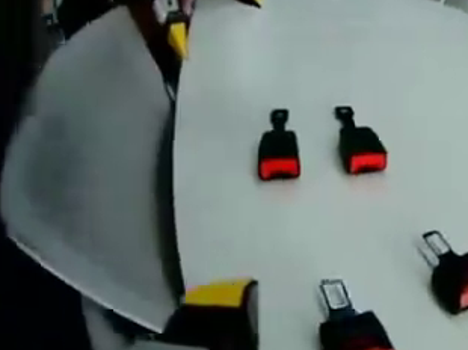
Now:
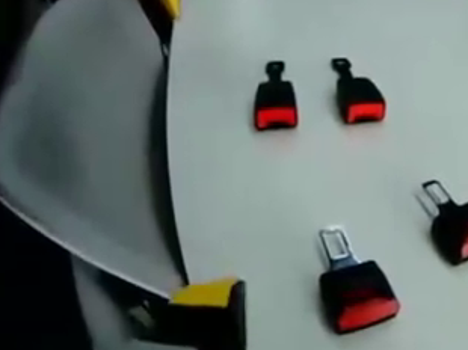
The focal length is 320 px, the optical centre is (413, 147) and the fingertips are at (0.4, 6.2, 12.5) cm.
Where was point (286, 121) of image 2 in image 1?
[288, 171]
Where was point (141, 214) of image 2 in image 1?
[148, 261]
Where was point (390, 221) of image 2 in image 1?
[390, 272]
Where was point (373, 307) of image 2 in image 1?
out of view
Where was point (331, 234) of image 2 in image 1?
[331, 284]
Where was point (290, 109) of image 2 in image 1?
[293, 159]
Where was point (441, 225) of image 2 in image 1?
[440, 275]
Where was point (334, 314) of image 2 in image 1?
out of view
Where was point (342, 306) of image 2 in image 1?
out of view
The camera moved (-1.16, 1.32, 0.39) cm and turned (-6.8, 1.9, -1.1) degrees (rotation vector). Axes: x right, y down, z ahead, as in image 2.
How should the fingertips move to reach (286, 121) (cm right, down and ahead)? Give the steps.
Match in image 1: (288, 171)
Lens distortion: too large to triangulate
Estimated depth ≈ 33.2 cm
Right of the camera ≈ -14.0 cm
Down from the camera ≈ -2.9 cm
From the fingertips = (right, down, depth) - fingertips = (-14.0, -2.9, 33.2) - (0.4, 6.2, 12.5) = (-14.4, -9.1, 20.7) cm
Between the fingers? no
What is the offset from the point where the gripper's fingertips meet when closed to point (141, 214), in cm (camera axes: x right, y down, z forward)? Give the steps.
Match in image 1: (148, 261)
Lens distortion: too large to triangulate
Estimated depth ≈ 20.2 cm
Right of the camera ≈ -24.1 cm
Down from the camera ≈ 5.9 cm
From the fingertips = (right, down, depth) - fingertips = (-24.1, 5.9, 20.2) - (0.4, 6.2, 12.5) = (-24.5, -0.3, 7.7) cm
Between the fingers? no
